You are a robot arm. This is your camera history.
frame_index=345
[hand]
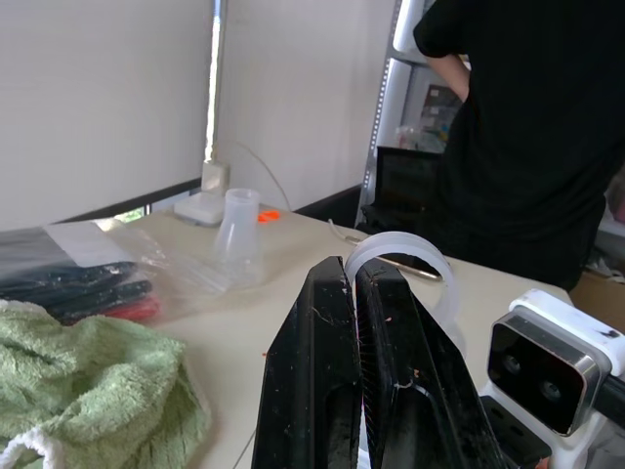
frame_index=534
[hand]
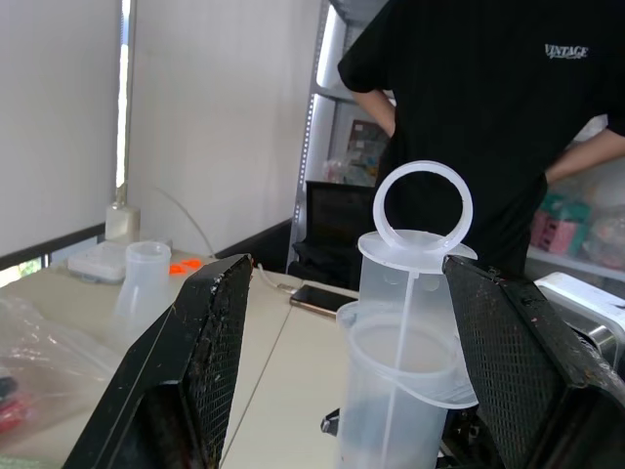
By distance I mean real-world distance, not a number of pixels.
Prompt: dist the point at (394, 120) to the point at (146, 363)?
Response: 93.9 centimeters

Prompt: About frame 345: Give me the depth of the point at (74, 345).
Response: 31.9 centimeters

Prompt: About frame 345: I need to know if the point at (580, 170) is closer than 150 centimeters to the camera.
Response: Yes

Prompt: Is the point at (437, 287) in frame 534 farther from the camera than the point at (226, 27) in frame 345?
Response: No

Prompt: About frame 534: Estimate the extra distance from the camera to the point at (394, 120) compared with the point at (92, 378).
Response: 55.9 centimeters

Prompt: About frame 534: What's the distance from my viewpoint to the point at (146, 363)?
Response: 6.2 centimeters

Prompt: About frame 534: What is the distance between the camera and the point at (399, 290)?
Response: 12.9 centimeters

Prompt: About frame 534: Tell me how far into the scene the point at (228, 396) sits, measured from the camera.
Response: 8.0 centimeters

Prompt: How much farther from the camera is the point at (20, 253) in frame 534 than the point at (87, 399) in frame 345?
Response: 46.7 centimeters

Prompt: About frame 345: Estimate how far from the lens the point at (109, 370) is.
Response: 32.7 centimeters

